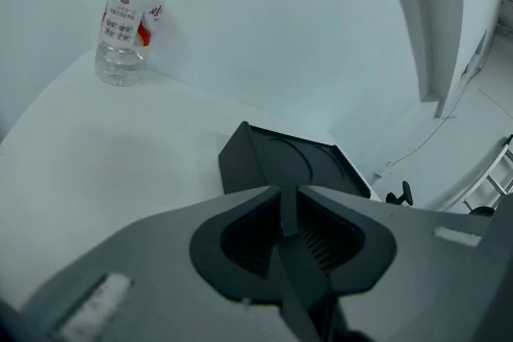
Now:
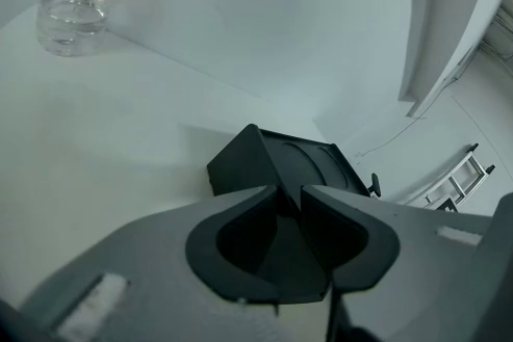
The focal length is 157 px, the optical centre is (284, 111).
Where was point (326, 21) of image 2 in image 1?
[318, 39]
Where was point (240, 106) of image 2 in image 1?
[254, 119]
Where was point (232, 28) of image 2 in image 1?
[240, 59]
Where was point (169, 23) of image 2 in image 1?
[192, 60]
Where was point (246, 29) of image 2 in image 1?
[250, 58]
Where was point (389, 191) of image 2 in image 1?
[425, 199]
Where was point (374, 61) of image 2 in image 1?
[379, 66]
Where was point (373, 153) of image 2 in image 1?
[404, 161]
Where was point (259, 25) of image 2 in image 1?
[261, 53]
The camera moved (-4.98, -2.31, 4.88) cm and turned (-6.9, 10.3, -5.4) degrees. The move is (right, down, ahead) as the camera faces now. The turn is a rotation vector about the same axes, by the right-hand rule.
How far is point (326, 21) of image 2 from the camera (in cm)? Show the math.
Same point in image 1: (318, 39)
Lens distortion: too large to triangulate
Estimated depth: about 29.8 cm
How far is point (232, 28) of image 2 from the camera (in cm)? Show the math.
Same point in image 1: (240, 59)
Lens distortion: too large to triangulate
Estimated depth: about 22.8 cm
